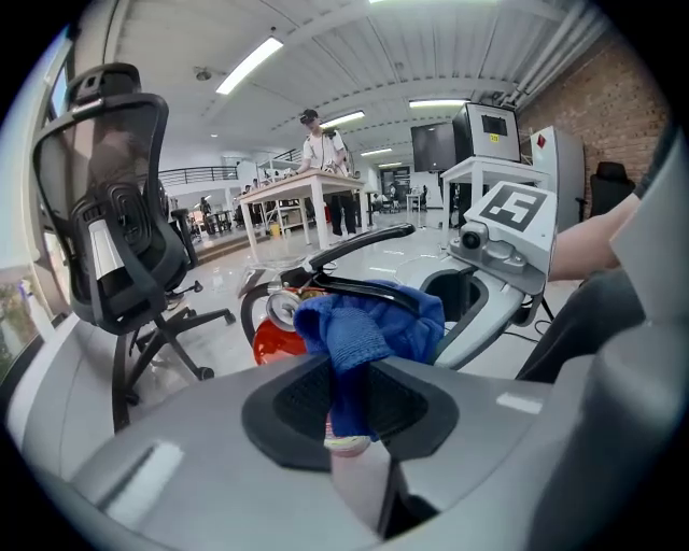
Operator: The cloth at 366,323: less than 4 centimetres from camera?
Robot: No
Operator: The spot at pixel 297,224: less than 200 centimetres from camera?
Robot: No
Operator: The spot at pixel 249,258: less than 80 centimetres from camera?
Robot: No
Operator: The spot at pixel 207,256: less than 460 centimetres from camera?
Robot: Yes
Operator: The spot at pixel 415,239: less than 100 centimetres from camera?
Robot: No
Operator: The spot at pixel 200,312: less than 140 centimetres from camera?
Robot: Yes
